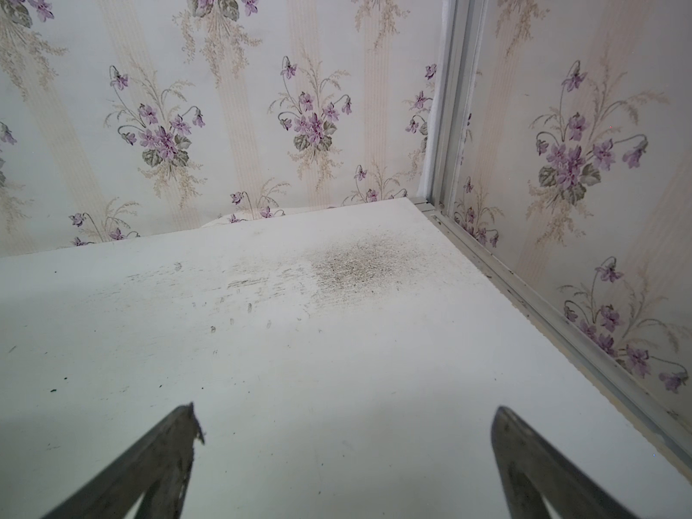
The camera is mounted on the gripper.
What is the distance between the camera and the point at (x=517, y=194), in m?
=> approximately 0.398m
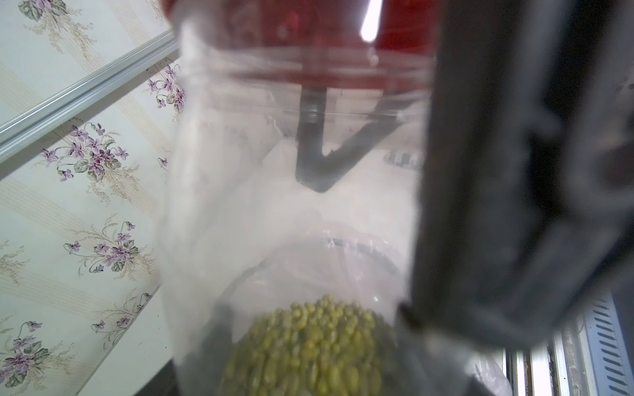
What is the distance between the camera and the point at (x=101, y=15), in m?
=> approximately 0.421m
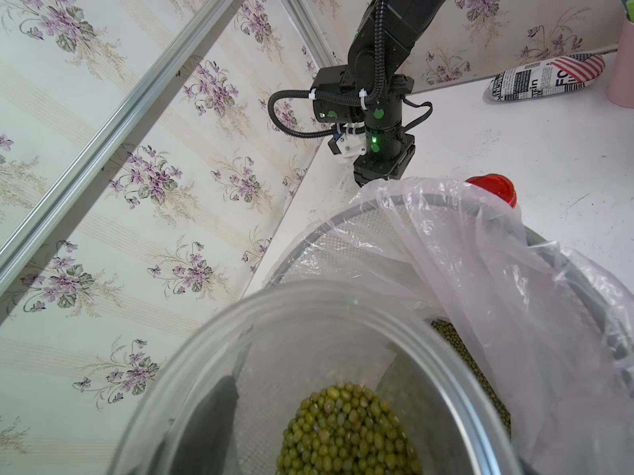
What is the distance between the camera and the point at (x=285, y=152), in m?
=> approximately 0.758m
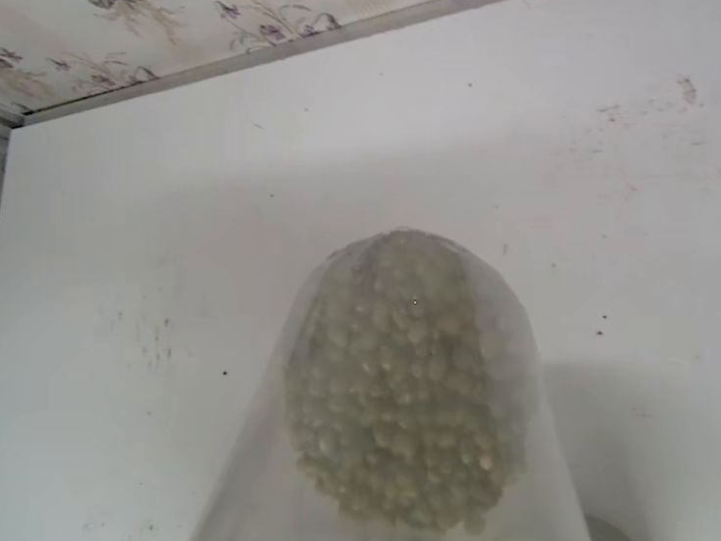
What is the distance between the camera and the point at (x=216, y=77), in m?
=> approximately 0.657m
